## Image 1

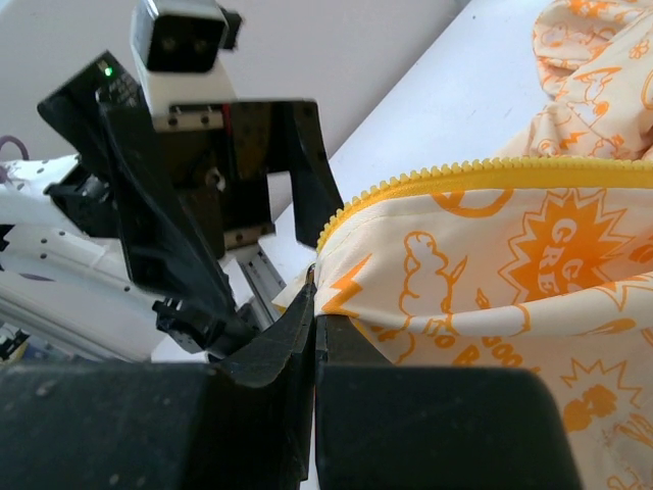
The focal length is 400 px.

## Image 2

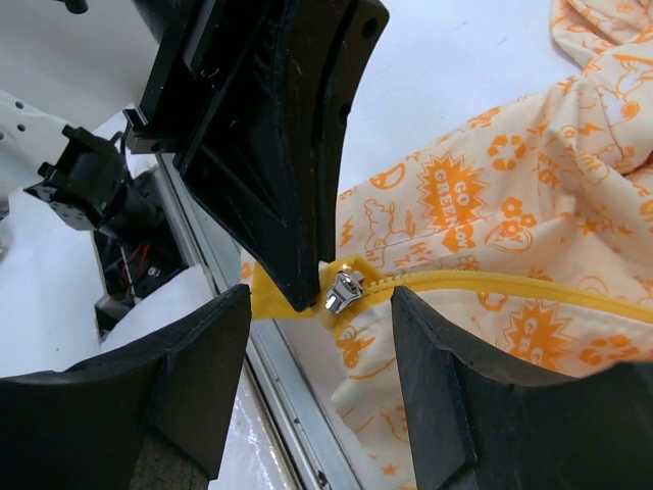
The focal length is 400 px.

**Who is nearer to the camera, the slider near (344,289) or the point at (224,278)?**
The slider near (344,289) is closest.

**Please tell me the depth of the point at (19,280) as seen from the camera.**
I'd say 0.568m.

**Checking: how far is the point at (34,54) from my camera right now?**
Approximately 0.582m.

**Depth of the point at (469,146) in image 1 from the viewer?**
It's about 0.533m away.

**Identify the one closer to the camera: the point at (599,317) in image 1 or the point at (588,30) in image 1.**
Pretty sure it's the point at (599,317) in image 1.

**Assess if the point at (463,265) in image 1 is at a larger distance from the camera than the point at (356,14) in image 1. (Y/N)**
N.

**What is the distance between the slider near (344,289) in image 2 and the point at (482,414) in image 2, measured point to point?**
Around 0.103m.

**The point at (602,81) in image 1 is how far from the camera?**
Roughly 0.314m from the viewpoint.

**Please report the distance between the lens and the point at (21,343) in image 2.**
I'd say 0.503m.

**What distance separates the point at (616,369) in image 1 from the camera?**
Depth: 0.133m.

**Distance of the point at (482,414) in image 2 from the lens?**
About 0.058m.

